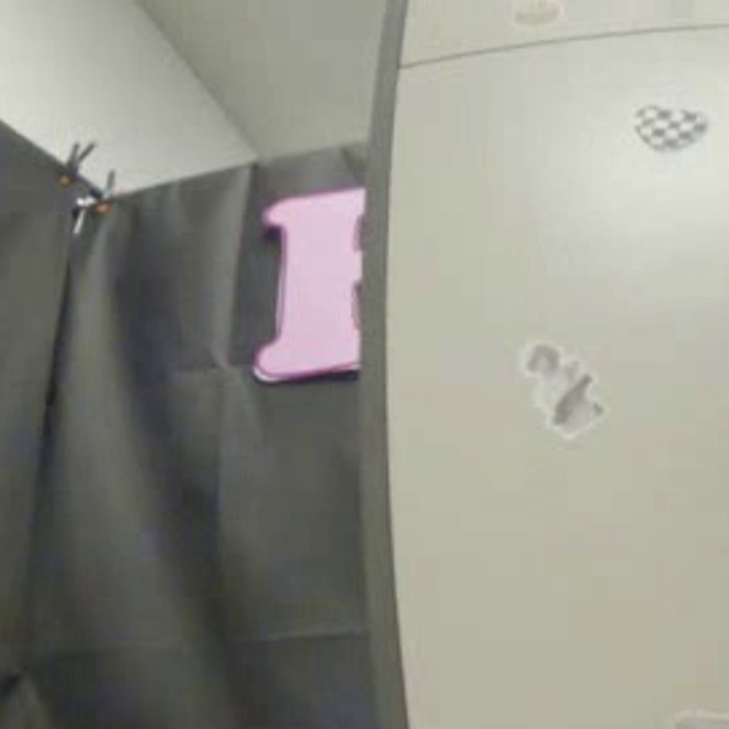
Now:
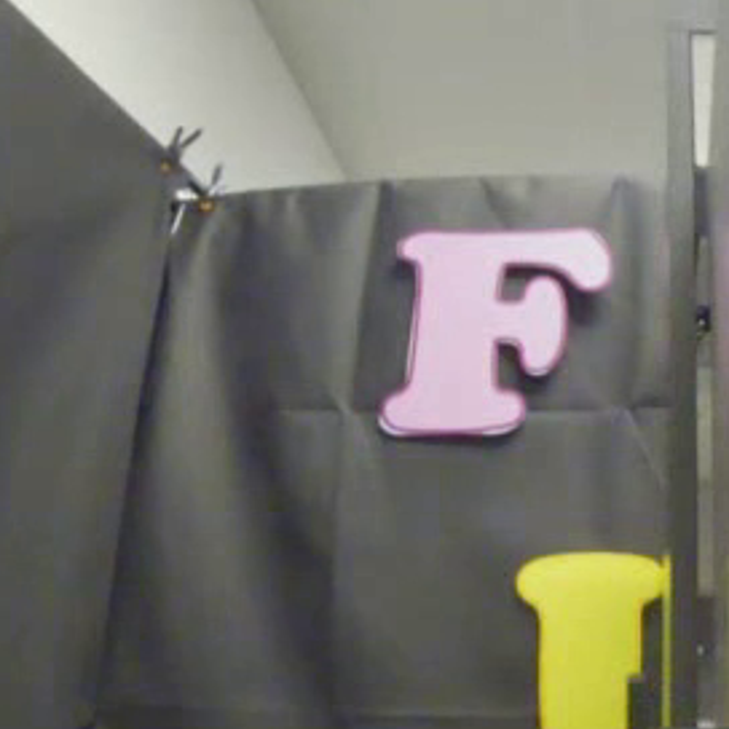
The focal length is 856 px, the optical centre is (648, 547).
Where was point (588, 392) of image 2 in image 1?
hidden
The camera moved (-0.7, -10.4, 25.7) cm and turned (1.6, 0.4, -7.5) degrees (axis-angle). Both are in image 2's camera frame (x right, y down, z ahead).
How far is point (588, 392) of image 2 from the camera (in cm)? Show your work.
Match in image 1: hidden, so can't triangulate
Estimated depth ≈ 48.1 cm
